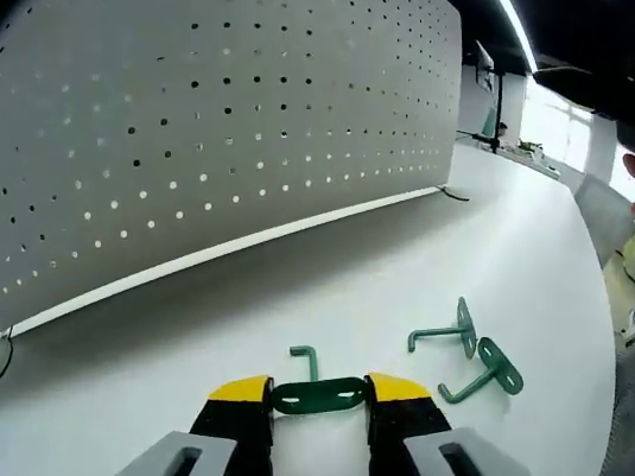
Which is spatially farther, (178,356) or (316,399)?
(178,356)

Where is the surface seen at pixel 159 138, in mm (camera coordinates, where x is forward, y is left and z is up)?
(149, 116, 77)

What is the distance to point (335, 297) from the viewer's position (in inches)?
7.04

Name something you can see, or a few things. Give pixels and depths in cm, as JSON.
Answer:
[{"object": "green hook", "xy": [316, 393], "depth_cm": 9.6}, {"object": "worktop", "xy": [291, 312], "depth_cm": 16.5}, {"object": "pegboard", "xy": [196, 121], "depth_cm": 16.1}]

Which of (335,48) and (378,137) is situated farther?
(378,137)

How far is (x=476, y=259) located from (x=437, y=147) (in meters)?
0.222

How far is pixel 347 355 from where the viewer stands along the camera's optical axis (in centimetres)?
13.5

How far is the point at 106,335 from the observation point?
127 mm

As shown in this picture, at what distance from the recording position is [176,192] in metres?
0.176

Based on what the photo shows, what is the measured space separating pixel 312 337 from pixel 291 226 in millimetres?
147

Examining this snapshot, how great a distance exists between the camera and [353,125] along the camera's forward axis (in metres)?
0.250

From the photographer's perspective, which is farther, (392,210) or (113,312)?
(392,210)

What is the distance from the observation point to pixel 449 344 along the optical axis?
138 millimetres

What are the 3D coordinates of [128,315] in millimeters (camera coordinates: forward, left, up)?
(148, 148, -57)

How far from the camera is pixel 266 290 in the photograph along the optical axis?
184 mm

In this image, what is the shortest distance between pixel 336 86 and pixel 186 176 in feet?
0.534

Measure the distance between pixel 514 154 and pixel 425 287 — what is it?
3.321m

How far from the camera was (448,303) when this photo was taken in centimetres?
17.2
